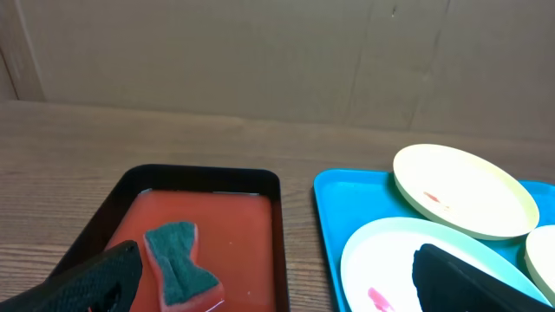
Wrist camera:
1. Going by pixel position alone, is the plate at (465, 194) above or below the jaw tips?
above
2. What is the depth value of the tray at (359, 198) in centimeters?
approx. 39.5 cm
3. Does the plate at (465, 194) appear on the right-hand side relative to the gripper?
yes
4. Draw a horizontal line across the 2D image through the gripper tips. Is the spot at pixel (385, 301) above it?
no
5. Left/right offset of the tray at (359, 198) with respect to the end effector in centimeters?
11.2 cm to the right
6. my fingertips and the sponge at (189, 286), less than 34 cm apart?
yes
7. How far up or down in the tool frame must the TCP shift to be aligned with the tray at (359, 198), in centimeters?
15.3 cm down
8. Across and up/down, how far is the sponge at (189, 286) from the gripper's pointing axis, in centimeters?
7.3 cm to the left, 12.4 cm down
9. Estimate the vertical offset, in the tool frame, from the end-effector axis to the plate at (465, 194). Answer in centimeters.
15.9 cm down
